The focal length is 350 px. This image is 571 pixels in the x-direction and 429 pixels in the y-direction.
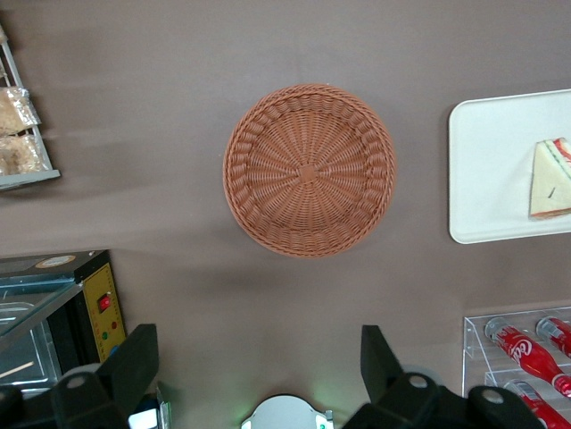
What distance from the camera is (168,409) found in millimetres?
712

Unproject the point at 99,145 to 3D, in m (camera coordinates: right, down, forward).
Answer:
(-0.339, -0.133, 0.618)

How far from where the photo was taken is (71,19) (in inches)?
22.47

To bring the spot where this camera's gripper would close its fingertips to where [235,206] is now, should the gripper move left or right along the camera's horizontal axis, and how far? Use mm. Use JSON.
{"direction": "left", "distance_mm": 77}

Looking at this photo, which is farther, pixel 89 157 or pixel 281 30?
pixel 89 157

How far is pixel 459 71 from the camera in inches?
23.65

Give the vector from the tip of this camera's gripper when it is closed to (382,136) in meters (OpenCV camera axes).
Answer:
(0.168, -0.189, 0.407)

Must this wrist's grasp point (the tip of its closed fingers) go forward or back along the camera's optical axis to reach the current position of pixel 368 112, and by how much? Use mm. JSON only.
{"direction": "forward", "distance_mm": 395}

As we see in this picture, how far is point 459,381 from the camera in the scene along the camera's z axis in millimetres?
747

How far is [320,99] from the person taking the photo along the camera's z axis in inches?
22.44

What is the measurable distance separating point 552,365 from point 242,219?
1.944 ft

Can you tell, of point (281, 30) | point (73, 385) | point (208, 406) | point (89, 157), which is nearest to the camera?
point (73, 385)

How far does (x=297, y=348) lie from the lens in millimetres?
721

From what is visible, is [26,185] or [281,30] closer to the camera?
[281,30]

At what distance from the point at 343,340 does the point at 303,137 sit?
42.2cm

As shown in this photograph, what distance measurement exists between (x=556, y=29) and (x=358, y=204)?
44.3cm

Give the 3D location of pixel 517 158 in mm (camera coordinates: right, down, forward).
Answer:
(425, -112, 637)

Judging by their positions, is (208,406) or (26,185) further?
(208,406)

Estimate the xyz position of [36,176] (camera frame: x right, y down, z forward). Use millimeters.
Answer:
(-422, -71, 576)

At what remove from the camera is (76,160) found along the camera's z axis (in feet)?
2.045

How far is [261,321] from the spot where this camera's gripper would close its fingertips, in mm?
565

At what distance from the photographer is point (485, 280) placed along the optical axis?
2.277 feet

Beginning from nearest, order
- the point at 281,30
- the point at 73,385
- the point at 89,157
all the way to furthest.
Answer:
the point at 73,385
the point at 281,30
the point at 89,157

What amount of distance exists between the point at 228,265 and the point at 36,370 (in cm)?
36.7

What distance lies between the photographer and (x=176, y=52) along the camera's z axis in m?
0.586

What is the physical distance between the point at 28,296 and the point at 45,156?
9.29 inches

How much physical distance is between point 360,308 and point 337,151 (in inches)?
12.59
